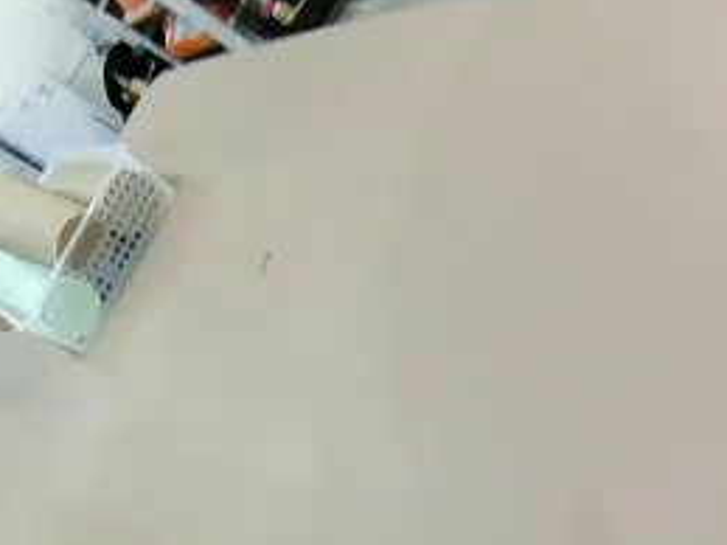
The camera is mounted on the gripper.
Input: Is it the spot at (290, 254) or the spot at (245, 195) that's closer to the camera? Answer in a sentence.
Output: Comparing the spot at (290, 254) with the spot at (245, 195), the nearer to the camera is the spot at (290, 254).
Input: Camera-wise, the spot at (613, 349) or the spot at (242, 153), which is closer? Answer in a sentence.
Output: In the depth comparison of the spot at (613, 349) and the spot at (242, 153), the closer one is the spot at (613, 349).
Input: Is the camera closer to the spot at (21, 436) than to the spot at (363, 150)? Write 1 for yes and 0 for no.
Output: 0
Input: Give me the depth of the spot at (602, 181). No need to be exact. Answer in a sentence.
Output: In this image, the depth of the spot at (602, 181) is roughly 531 mm.
Input: Calculate the distance from the spot at (290, 254) to the spot at (613, 349). No need to be exact. Answer in a sentence.
Output: distance from the spot at (290, 254) to the spot at (613, 349) is roughly 342 mm
Input: dist the spot at (21, 436) to the spot at (602, 181)? No need to be exact. Answer in a sentence.
Output: A string stretched from the spot at (21, 436) to the spot at (602, 181) would measure 707 mm.
